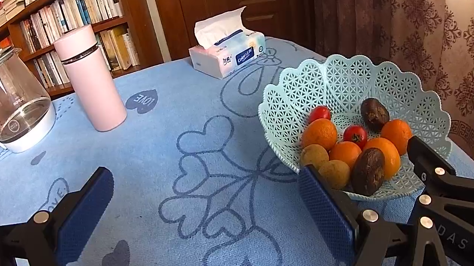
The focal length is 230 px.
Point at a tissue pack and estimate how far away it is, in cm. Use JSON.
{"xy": [239, 46], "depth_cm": 41.0}
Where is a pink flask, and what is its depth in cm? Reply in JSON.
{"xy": [77, 50], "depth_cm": 27.6}
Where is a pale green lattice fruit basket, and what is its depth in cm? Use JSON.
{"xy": [341, 82], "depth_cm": 27.1}
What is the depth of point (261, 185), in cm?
20.9
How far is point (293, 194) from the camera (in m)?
0.189
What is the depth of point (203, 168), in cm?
24.3
